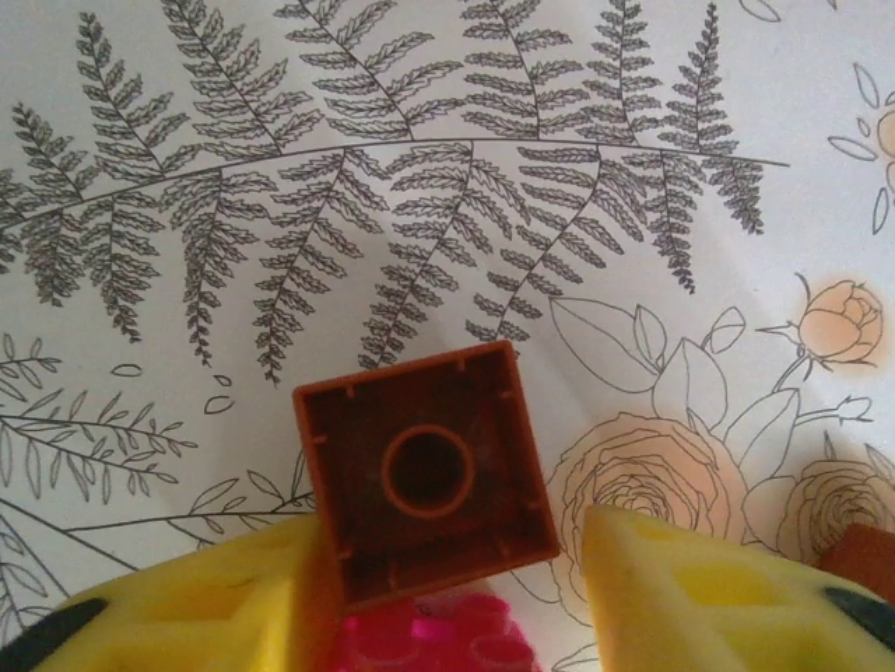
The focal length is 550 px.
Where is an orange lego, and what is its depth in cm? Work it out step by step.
Position in the image: (427, 469)
Edge pixels: (318, 501), (534, 449)
Size in pixels = sqrt((534 - 318)**2 + (501 - 449)**2) = 222 px
Real size ~ 3.1 cm
Distance from the camera = focal length * real size / size in pixels = 550 * 3.1 / 222 = 7.7 cm
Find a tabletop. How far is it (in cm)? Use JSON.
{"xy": [418, 168], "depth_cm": 10.4}
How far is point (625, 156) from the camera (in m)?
0.11
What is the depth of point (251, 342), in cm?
9.8
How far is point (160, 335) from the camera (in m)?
0.10
